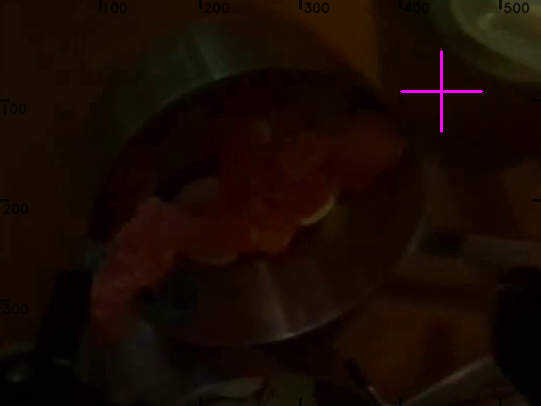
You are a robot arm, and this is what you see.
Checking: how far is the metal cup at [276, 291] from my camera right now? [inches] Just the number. 7.4
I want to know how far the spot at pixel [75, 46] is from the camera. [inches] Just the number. 6.4
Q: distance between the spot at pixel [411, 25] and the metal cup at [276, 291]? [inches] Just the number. 2.8
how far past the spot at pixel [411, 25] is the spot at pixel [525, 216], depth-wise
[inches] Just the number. 1.7
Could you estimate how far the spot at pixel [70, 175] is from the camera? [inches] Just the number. 7.1
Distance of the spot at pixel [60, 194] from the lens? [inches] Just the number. 7.2
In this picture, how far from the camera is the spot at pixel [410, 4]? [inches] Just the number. 7.0
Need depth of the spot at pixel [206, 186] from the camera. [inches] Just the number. 6.6
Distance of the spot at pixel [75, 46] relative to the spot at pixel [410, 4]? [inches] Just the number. 3.0
